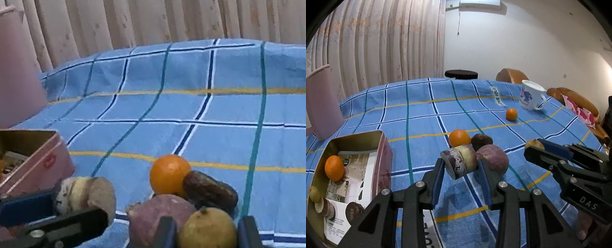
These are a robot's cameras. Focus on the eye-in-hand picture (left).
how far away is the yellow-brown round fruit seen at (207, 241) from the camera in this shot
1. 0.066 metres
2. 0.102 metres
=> 2.
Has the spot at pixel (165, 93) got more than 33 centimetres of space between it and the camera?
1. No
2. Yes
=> 2.
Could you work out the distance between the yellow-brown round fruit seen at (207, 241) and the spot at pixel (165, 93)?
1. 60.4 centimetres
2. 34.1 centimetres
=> 2.
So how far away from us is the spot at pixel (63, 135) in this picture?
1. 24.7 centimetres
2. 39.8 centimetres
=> 2.
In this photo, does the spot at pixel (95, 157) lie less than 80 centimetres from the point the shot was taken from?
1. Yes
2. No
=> 1.
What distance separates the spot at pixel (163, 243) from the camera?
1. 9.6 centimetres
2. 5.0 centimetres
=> 1.
